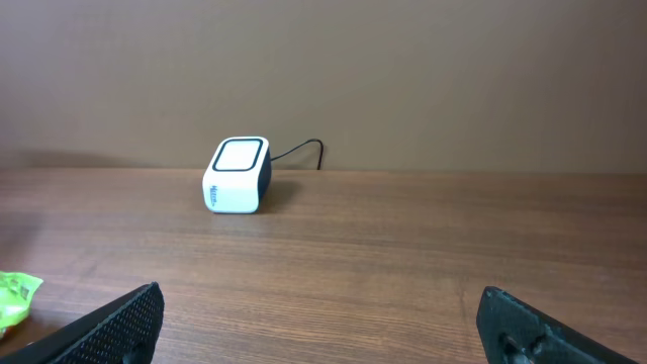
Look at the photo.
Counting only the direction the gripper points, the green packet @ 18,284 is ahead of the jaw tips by 17.3 centimeters.
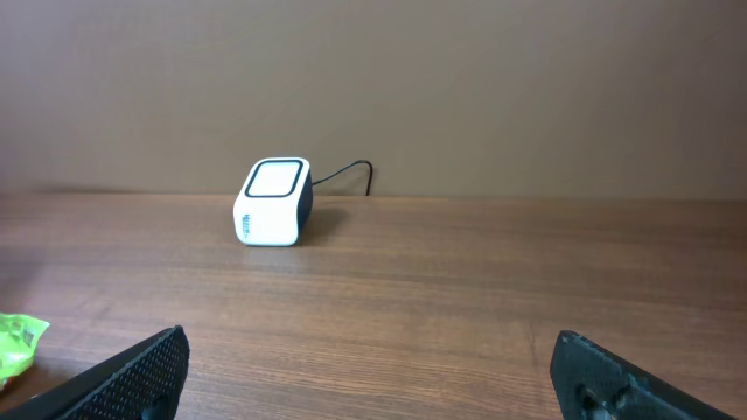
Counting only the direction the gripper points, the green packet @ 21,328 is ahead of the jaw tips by 17.3 centimeters.
